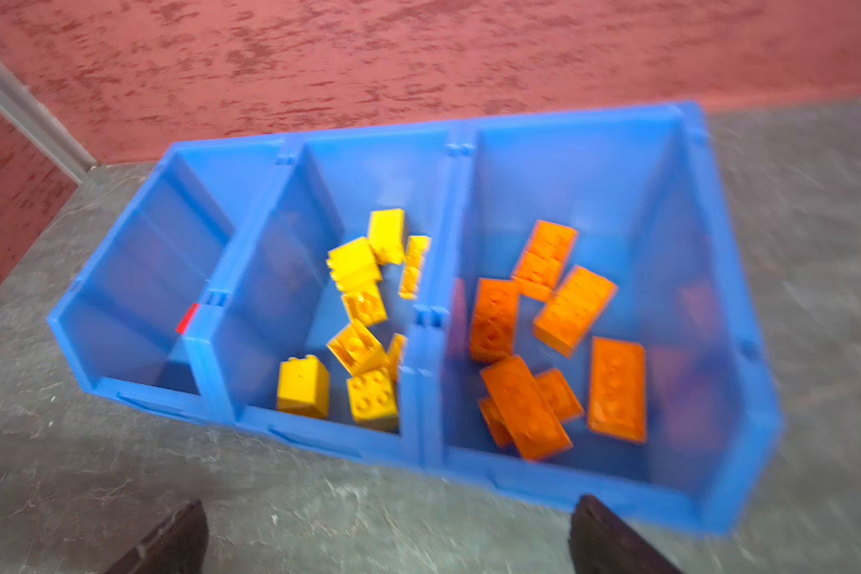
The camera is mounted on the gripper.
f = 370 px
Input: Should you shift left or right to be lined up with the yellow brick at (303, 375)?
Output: Left
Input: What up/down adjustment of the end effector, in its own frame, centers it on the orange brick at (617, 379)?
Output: Down 7.3 cm
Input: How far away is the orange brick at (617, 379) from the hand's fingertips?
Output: Roughly 23.7 cm
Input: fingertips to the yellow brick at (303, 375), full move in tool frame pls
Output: Left 6.2 cm, down 9.4 cm, forward 18.8 cm
